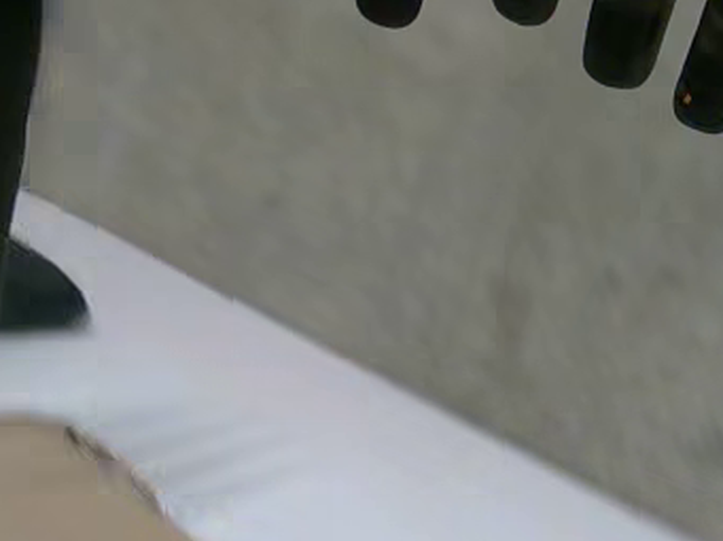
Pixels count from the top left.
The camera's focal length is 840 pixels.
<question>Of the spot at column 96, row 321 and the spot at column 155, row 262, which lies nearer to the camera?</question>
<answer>the spot at column 96, row 321</answer>
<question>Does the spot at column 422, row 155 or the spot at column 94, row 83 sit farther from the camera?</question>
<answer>the spot at column 94, row 83</answer>
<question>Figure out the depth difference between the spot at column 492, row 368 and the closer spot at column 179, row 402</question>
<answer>127 millimeters</answer>
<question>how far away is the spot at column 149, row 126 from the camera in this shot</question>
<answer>849 millimeters</answer>
